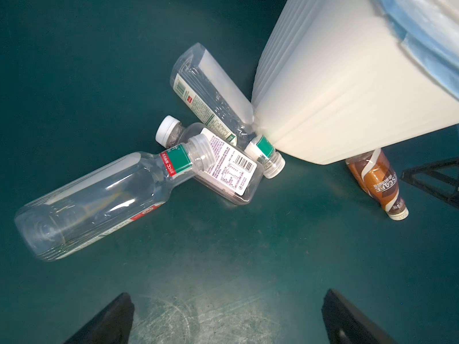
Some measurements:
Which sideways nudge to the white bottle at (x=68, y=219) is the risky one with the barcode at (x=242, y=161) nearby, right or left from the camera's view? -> right
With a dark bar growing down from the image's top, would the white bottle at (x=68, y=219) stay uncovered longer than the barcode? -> yes
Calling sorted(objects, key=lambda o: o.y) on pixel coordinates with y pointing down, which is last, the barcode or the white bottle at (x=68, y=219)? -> the white bottle
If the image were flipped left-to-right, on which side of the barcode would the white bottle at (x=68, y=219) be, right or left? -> right
